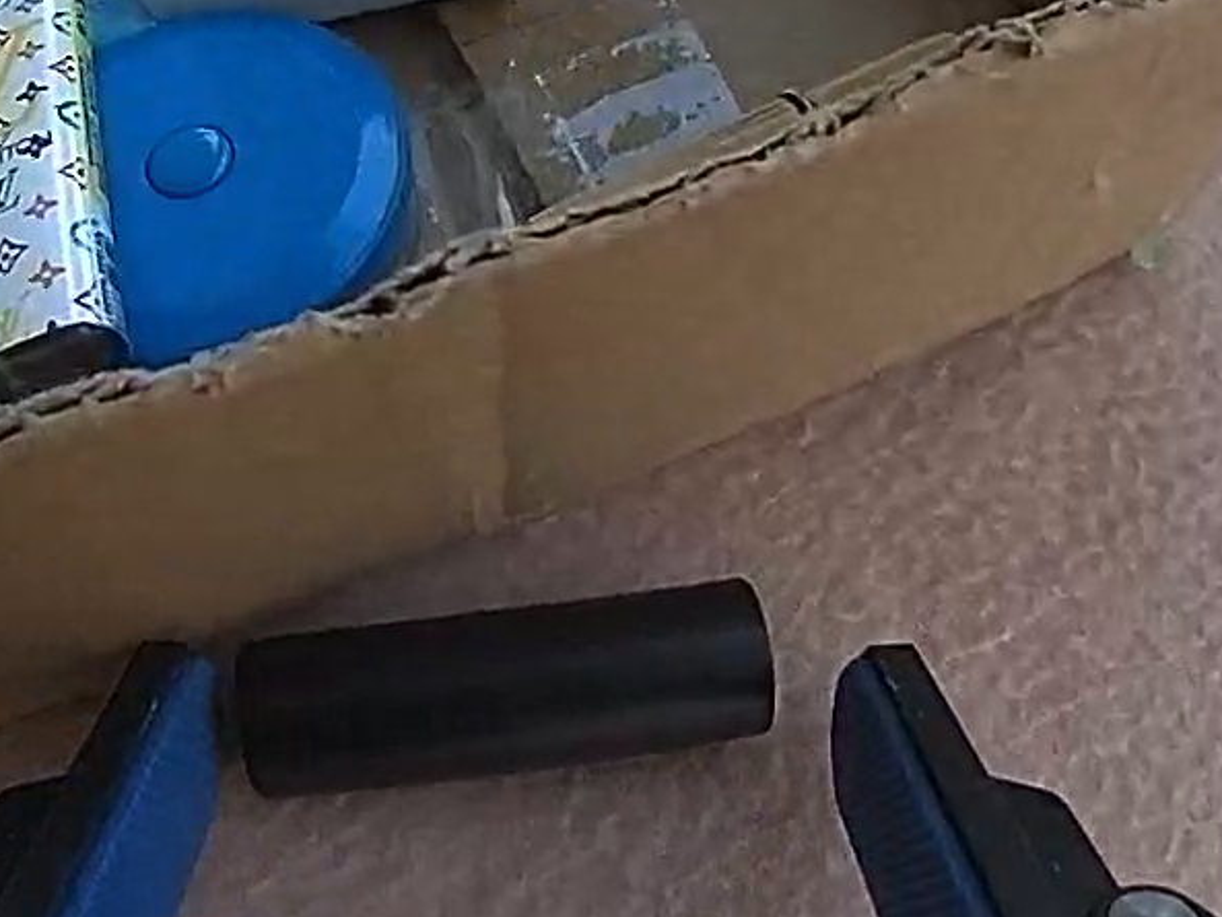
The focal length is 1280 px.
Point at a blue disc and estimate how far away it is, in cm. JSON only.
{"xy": [244, 180], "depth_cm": 13.8}
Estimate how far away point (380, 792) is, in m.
0.13
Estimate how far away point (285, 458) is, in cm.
9.0
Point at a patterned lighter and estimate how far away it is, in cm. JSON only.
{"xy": [11, 155], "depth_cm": 12.6}
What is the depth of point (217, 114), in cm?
14.3
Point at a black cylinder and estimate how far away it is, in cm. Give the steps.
Pixel: (499, 687)
Edges: (490, 611), (511, 775)
Size in the image = sqrt((511 - 490)**2 + (775 - 611)**2) = 165 px
Real size ~ 1.6 cm
Depth = focal length * real size / size in the image = 1280 * 1.6 / 165 = 12.4 cm
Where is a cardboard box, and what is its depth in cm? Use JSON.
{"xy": [724, 328], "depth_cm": 10.6}
